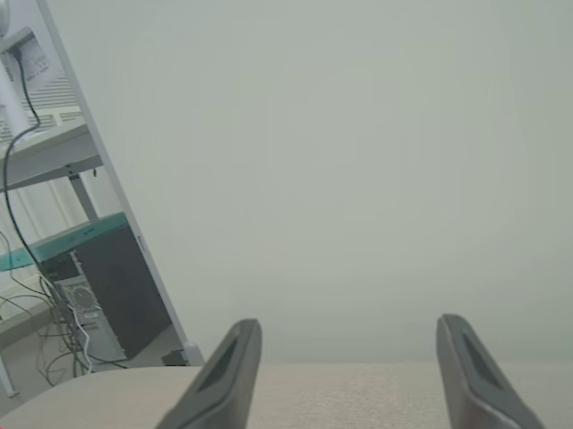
Okay, how far behind the spot at (495, 267) does the spot at (86, 329) sit?
a: 113.4 cm b: 188.3 cm c: 68.3 cm d: 41.1 cm
a
Does the spot at (122, 277) lie beyond 100 cm of the camera?
a: No b: Yes
b
What is the direct line distance between the spot at (442, 236) and the spot at (495, 267)?
a: 6.5 cm b: 20.1 cm c: 9.4 cm d: 13.7 cm
c
